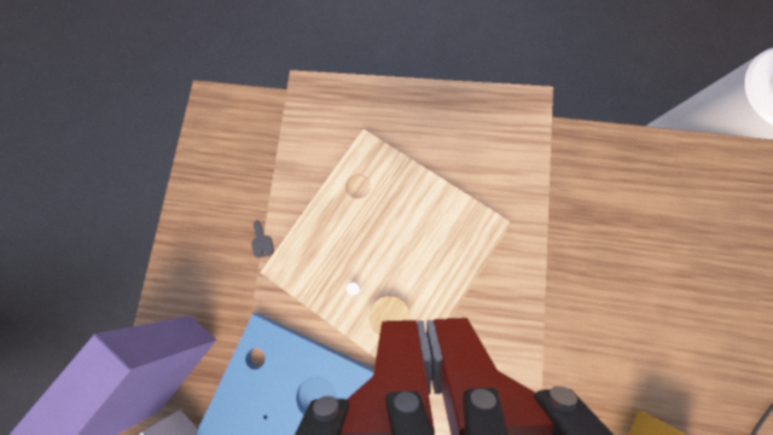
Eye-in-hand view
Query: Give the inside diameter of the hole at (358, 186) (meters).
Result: 0.026 m
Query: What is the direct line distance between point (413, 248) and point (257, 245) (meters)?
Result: 0.161 m
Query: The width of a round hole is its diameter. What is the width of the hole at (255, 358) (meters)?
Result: 0.020 m
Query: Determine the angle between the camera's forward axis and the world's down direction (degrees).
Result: 10°
